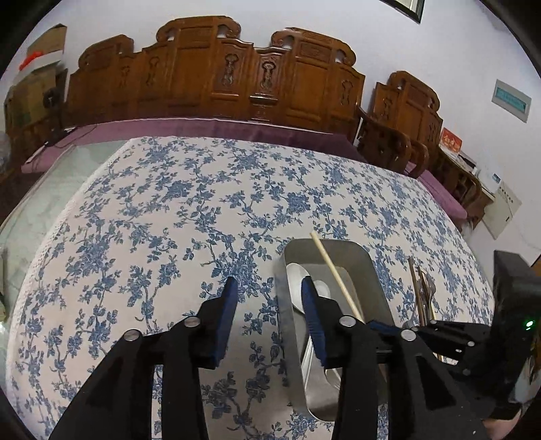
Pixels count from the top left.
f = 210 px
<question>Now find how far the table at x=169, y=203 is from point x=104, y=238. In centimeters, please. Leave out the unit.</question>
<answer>13.1</answer>
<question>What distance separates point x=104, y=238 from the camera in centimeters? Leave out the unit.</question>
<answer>25.1</answer>
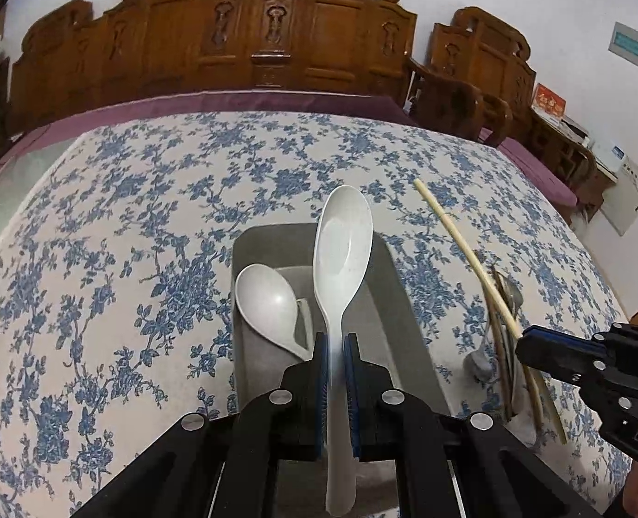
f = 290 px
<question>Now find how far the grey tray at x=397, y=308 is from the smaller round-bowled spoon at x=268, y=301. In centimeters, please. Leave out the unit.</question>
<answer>9.8</answer>
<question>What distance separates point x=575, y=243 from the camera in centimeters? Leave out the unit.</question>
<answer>41.0</answer>
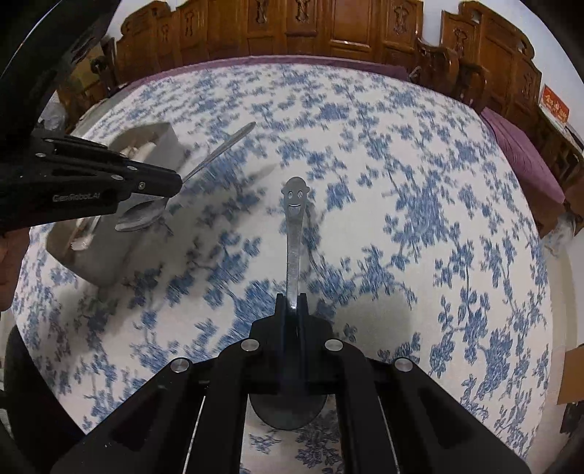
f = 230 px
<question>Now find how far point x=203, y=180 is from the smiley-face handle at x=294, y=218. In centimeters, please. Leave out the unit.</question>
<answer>14.4</answer>
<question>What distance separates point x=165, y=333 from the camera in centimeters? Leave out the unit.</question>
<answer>15.6</answer>
